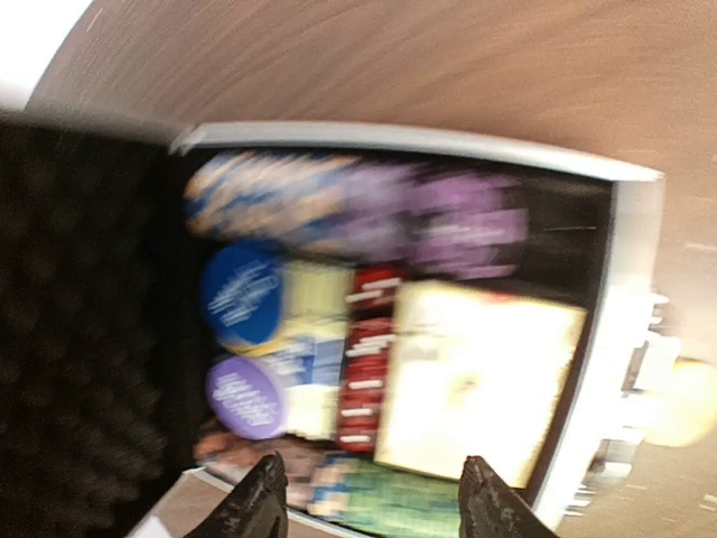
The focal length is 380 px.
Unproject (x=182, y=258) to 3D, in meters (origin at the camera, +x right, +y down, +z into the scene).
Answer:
(-0.092, -0.011, 0.171)

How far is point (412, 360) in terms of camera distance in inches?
6.19

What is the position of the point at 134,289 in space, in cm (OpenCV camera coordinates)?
(-11.7, 0.5, 16.6)

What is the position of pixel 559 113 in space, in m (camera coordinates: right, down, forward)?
(0.087, -0.075, 0.145)

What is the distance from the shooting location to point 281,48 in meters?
0.180

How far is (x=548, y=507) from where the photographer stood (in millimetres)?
142

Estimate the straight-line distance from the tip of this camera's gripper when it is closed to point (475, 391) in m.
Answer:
0.073

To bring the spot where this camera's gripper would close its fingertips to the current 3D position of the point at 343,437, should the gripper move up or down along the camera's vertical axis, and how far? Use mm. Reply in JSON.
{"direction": "down", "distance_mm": 26}

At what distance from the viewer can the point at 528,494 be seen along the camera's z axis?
14.8cm

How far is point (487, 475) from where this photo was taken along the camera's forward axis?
3.08 inches

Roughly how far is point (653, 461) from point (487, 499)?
0.539 ft

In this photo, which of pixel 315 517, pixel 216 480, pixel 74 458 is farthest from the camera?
pixel 216 480

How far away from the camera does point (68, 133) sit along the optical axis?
10.8 centimetres

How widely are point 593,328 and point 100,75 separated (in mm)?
380

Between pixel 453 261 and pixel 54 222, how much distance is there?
0.155 m

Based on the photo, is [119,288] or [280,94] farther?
[280,94]

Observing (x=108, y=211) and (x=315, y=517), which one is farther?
(x=315, y=517)

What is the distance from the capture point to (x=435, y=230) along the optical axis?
13.0cm

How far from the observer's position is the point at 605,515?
16.3cm

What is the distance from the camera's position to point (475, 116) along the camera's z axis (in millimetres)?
157

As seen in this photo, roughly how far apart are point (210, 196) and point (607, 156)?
18.0 centimetres

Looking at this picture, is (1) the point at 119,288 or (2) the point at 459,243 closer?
(2) the point at 459,243

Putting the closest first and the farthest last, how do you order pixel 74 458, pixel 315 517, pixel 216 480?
pixel 74 458, pixel 315 517, pixel 216 480

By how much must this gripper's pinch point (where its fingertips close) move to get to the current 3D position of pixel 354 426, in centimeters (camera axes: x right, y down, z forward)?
(-0.8, 1.9, 8.3)

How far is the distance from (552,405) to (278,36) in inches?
9.18

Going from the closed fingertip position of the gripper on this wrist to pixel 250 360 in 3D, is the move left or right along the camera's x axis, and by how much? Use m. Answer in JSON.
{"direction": "left", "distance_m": 0.059}

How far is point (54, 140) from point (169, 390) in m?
0.142
